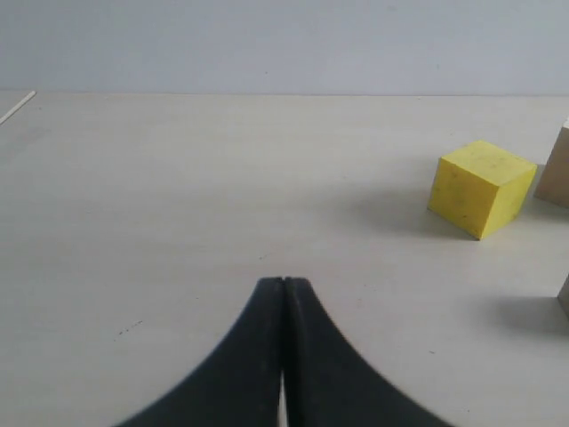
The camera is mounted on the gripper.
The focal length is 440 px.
[request] Estimate the camera's range to the spot at pixel 488,360. Give it in centimeters.
[reply] Roughly 30.0 centimeters
[request] Estimate how far from the lens the spot at pixel 418,310 is. Give it in centimeters.
[reply] Roughly 33.4 centimeters
[request] I'd like the distance from the camera to the spot at pixel 165,196. Give it in centimeters.
[reply] Roughly 45.1 centimeters
[request] Straight-line distance, the spot at pixel 165,196 to the spot at pixel 488,360 in centimeters?
[reply] Roughly 32.0 centimeters
[request] Give me the depth of the spot at pixel 298,141. Give it in centimeters.
[reply] Roughly 54.7 centimeters
